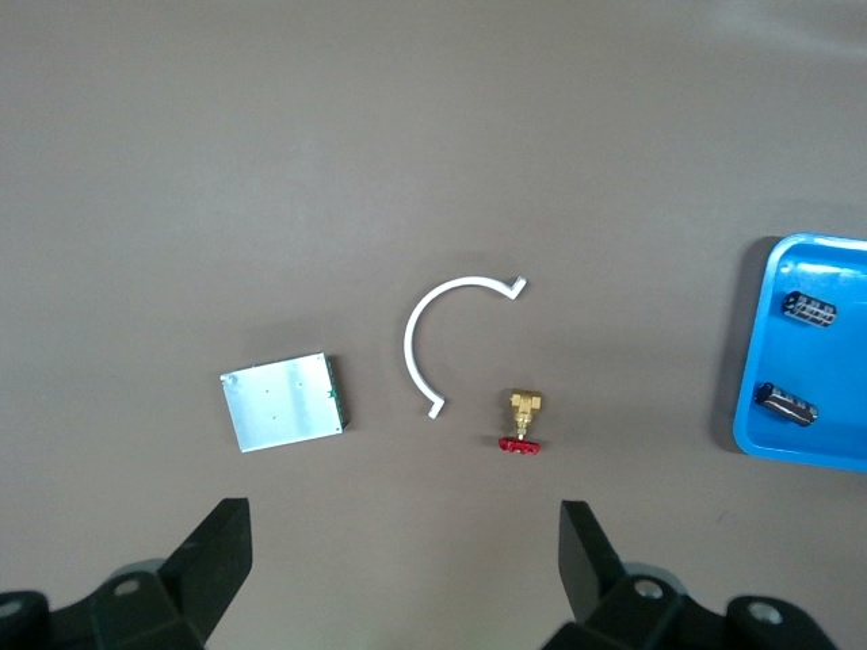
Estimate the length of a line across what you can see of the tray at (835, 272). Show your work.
Actual size ~ 26.5 cm
Opposite edges: (798, 234), (798, 462)
Size in the image = 462 - 234 = 228 px
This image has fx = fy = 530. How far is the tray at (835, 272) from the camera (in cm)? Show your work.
Distance from the camera = focal length * actual size / size in the image = 530 * 26.5 / 228 = 61.6 cm
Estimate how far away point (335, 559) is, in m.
0.685
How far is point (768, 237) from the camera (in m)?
0.614
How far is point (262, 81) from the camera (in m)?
0.617
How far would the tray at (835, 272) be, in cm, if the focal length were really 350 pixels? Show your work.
Distance from the camera = focal length * actual size / size in the image = 350 * 26.5 / 228 = 40.7 cm
